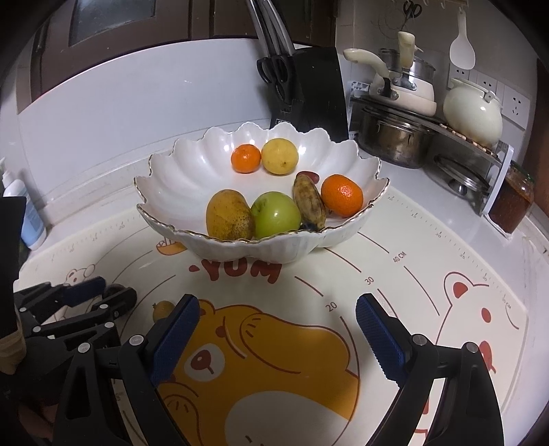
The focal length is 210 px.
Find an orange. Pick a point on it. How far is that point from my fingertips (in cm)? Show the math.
Where the fingertips would meet: at (279, 294), depth ≈ 12.9 cm
Orange: at (342, 194), depth ≈ 20.1 cm
Ahead = object depth - fingertip depth = 20.1 - 12.9 = 7.2 cm
Right of the fingertips ≈ 6.3 cm
Down from the fingertips ≈ -7.8 cm
Distance = √(ahead² + right² + down²) = √(7.2² + 6.3² + (-7.8)²) = 12.3 cm
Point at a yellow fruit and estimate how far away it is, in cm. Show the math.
Position in the image: (279, 152)
Opposite edges: (261, 156), (298, 156)
Apparent span = 298 - 261 = 37 px
Real span ≈ 5.3 cm
Depth = focal length × real span / apparent span = 210 × 5.3 / 37 = 30.1 cm
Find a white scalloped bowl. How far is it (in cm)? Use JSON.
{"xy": [182, 182], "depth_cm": 26.4}
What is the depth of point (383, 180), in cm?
18.9
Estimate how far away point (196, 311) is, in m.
0.106
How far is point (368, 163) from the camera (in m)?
0.241
